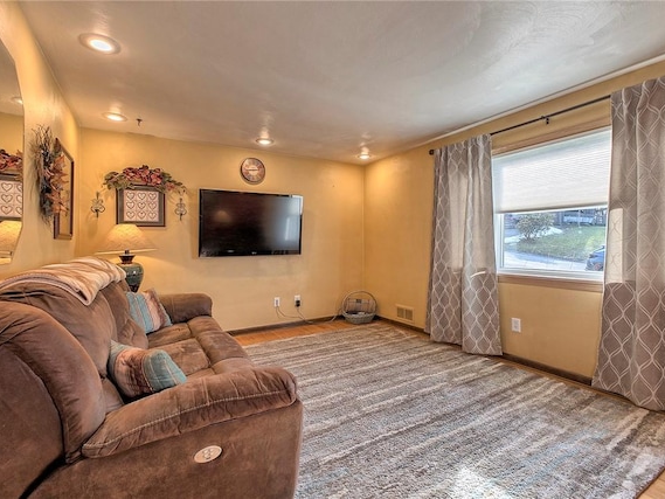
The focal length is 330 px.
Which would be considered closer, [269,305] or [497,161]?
[497,161]

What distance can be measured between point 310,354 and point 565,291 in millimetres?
2314

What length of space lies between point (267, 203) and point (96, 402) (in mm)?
3313

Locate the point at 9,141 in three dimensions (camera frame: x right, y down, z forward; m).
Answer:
(-1.42, -0.47, 1.45)

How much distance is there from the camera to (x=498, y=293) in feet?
10.4

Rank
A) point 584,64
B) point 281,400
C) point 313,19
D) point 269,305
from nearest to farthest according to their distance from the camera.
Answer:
point 281,400
point 313,19
point 584,64
point 269,305

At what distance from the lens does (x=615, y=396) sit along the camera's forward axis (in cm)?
236

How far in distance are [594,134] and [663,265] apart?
109 cm

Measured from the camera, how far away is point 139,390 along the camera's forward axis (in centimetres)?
125

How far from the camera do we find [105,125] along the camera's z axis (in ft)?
10.8

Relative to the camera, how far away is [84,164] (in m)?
3.34

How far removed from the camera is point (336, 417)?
2.10m

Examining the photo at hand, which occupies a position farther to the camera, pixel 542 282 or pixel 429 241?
pixel 429 241

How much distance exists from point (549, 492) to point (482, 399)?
879 mm

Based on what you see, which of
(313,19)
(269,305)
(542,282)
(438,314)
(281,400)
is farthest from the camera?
(269,305)

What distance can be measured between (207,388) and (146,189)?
10.2 ft

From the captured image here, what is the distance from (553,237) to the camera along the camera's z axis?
2.86 metres

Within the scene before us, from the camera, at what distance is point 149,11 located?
168 centimetres

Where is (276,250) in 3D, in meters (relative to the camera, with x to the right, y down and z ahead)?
(-0.73, 0.02, 4.27)

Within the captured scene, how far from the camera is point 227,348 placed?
2.00 m

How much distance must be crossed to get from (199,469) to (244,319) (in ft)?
10.3

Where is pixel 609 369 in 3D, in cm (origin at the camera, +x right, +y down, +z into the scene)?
(200, 87, 239)
